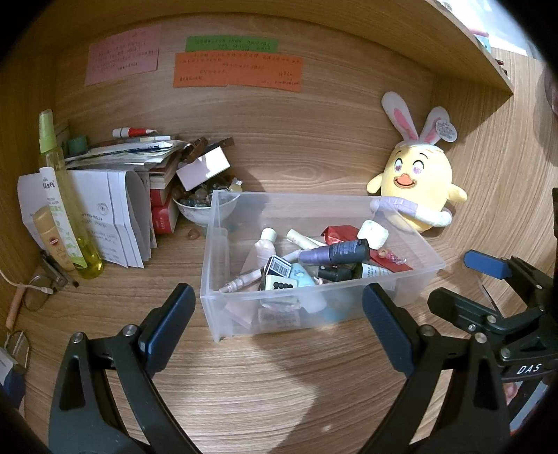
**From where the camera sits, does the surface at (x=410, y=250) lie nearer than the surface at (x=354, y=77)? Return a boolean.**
true

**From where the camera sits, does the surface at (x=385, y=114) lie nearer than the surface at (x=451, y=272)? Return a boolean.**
false

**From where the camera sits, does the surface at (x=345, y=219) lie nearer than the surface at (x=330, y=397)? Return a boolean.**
false

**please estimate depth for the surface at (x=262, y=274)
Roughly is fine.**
22 cm

